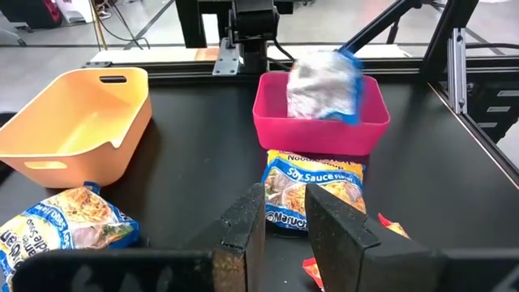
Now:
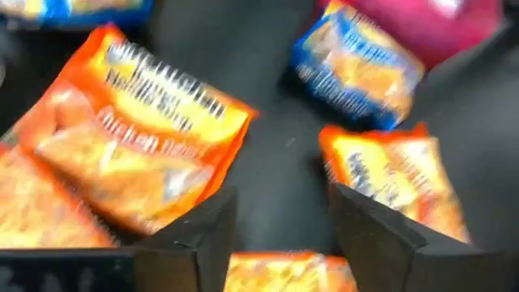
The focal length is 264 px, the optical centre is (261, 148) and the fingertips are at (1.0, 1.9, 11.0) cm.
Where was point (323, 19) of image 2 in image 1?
[268, 167]
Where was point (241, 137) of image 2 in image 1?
out of view
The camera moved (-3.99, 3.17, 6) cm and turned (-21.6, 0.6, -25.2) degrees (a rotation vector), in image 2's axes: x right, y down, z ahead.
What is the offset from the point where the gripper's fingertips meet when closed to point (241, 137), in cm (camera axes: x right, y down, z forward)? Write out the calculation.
In image 1: out of view, so can't triangulate
Depth ≈ 19.0 cm
Right of the camera = (x - centre x) * depth / focal length = (241 - 261) * 19.0 / 264 = -1.4 cm
Down from the camera = (y - centre y) * depth / focal length = (137 - 148) * 19.0 / 264 = -0.8 cm
From the fingertips = (right, down, depth) - fingertips = (-1.4, -0.8, 19.0) - (1.0, 1.9, 11.0) = (-2.4, -2.7, 8.0) cm
Is that point where the fingertips would close? no
